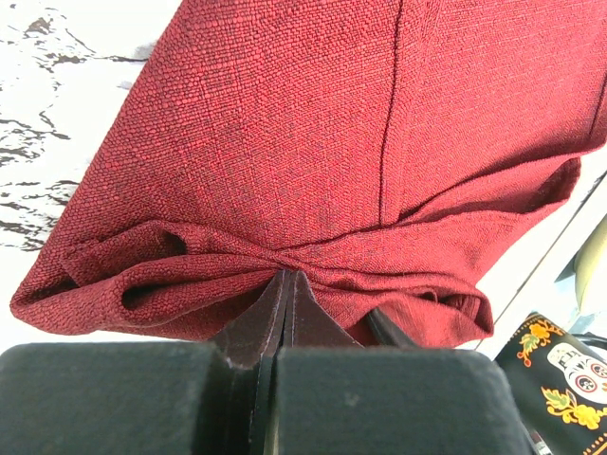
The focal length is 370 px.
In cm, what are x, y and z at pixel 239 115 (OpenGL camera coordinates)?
(-1.9, 3.4, -10.7)

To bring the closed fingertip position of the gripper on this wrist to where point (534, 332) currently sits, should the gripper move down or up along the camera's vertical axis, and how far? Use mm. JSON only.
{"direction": "down", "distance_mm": 75}

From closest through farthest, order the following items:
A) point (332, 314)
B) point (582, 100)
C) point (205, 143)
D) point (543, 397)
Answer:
point (205, 143)
point (332, 314)
point (582, 100)
point (543, 397)

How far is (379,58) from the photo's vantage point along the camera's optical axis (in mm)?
121

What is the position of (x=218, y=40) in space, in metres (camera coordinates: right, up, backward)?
(-0.022, 0.049, -0.094)

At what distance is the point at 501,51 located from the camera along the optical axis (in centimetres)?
15.4

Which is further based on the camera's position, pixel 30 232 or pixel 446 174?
pixel 446 174

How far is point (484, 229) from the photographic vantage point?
0.205 m

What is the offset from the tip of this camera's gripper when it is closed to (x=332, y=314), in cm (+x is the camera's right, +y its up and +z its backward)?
(1.8, -1.9, -2.0)

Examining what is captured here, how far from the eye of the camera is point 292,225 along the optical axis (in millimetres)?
138

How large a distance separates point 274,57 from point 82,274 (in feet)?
0.267

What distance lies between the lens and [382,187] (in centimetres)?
15.4

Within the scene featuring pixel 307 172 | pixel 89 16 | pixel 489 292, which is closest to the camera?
pixel 89 16

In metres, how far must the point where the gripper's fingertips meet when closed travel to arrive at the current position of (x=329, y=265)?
0.019

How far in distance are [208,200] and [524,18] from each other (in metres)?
0.147

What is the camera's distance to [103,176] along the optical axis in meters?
0.097

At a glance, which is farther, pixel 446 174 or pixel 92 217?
pixel 446 174

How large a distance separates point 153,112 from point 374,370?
0.290 feet

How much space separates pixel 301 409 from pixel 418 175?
0.494 ft

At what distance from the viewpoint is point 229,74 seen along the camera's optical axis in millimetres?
100

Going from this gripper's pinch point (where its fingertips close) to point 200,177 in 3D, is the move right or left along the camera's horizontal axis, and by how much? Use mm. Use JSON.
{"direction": "left", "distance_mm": 25}

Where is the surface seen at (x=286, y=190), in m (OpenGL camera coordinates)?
(-0.007, 0.015, -0.130)

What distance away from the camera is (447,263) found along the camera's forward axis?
0.680 ft

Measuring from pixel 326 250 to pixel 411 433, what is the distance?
0.123 meters

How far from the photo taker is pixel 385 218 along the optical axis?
164 mm

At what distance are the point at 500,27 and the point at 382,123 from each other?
6.5cm

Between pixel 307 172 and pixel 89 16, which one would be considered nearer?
pixel 89 16
